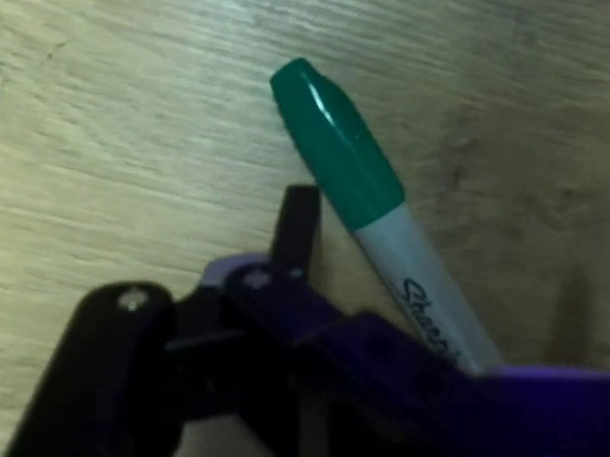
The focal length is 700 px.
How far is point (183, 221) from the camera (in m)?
0.218
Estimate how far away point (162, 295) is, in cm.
11.1
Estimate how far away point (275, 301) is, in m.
0.110
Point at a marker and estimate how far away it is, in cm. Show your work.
Location: (338, 148)
Opposite edges: (355, 237), (406, 207)
Size in the image = √((406 − 355)² + (237 − 207)²) = 59 px
Real size ≈ 1.7 cm
Depth = focal length × real size / size in the image = 700 × 1.7 / 59 = 20.2 cm
